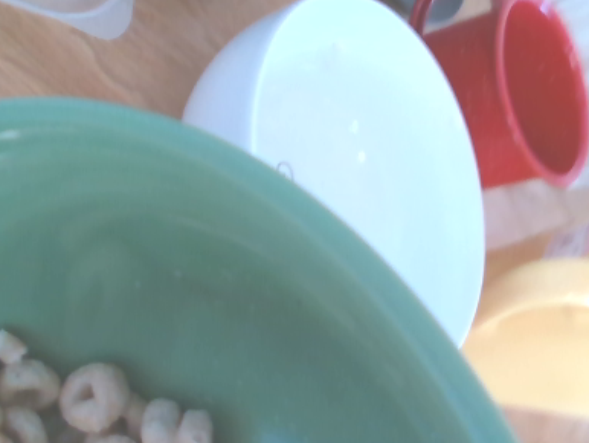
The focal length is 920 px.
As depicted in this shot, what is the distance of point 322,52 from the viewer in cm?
34.6

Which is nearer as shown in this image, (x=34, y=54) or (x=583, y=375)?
(x=34, y=54)

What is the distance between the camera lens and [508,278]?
419mm

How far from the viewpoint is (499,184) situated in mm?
408

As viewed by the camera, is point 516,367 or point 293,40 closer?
point 293,40

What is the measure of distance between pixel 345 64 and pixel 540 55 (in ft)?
0.470

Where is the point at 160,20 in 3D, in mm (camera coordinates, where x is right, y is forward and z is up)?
(-49, 335, 73)

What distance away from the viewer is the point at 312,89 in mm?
358

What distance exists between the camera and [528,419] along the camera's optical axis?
526 mm

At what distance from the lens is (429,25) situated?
0.474 m

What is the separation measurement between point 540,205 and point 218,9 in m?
0.275

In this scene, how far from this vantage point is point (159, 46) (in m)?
0.332

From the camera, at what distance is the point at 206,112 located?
285 mm

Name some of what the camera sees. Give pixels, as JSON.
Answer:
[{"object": "green bowl", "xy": [290, 349]}]

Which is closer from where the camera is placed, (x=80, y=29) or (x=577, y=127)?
(x=80, y=29)

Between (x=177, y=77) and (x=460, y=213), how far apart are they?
0.125 m

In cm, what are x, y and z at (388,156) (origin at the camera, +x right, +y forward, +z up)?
(3.9, 38.1, 2.7)

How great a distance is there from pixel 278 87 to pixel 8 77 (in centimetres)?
10.4
